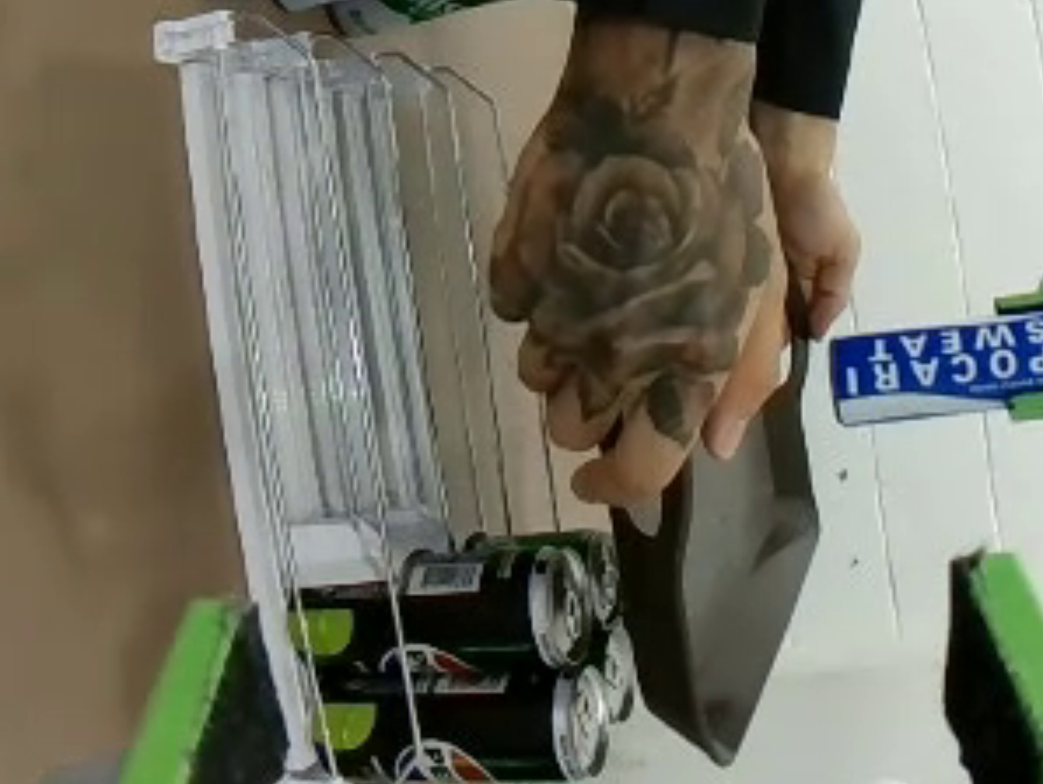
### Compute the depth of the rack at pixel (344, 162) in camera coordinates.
27.7 in.

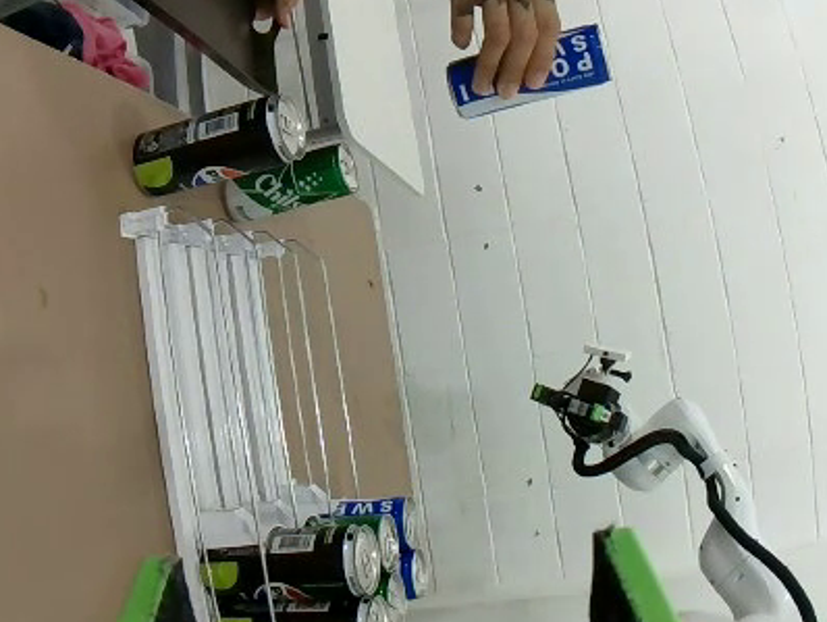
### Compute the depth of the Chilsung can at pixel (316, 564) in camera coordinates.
21.0 in.

